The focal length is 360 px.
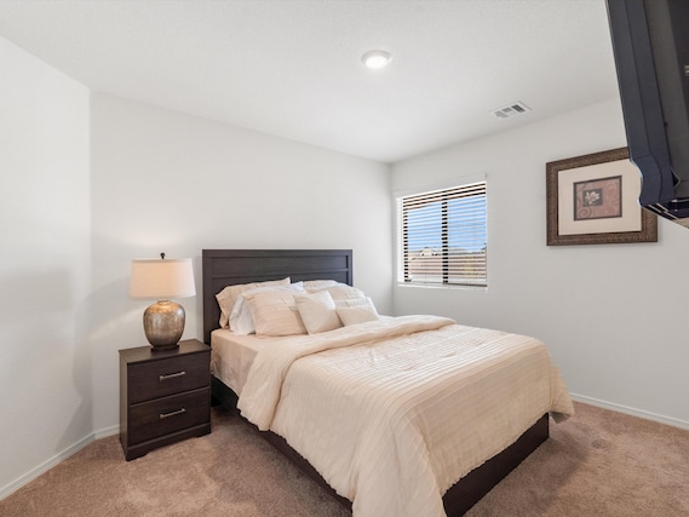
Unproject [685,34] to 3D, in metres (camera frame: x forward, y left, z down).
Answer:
(0.59, -0.58, -0.38)

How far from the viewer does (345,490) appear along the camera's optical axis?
4.94 feet

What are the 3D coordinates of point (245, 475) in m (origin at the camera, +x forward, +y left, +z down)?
(2.06, 0.57, 1.25)

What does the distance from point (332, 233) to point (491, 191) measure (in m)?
1.73

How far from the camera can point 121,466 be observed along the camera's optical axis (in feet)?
7.18

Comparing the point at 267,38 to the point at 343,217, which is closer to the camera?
the point at 267,38

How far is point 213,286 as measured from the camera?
10.2ft

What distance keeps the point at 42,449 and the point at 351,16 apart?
3054mm

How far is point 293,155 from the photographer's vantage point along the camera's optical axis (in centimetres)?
372

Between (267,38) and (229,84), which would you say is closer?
(267,38)

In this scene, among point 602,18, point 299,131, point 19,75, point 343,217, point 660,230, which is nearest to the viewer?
point 602,18

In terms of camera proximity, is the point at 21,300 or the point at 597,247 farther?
the point at 597,247

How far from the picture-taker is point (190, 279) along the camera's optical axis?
2553 millimetres

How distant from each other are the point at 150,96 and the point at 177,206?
2.74ft

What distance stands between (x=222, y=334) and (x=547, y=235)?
9.64 feet

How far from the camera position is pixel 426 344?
7.64 ft

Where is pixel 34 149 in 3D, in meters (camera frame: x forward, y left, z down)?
(2.21, 1.89, -0.66)

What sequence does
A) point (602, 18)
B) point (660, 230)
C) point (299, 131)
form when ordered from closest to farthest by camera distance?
point (602, 18), point (660, 230), point (299, 131)

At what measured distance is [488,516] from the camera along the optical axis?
5.54ft

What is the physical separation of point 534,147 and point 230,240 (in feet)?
9.58

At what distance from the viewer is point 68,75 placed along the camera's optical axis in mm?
2429

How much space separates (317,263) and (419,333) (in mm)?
1533

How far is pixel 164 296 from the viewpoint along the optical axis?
7.83ft
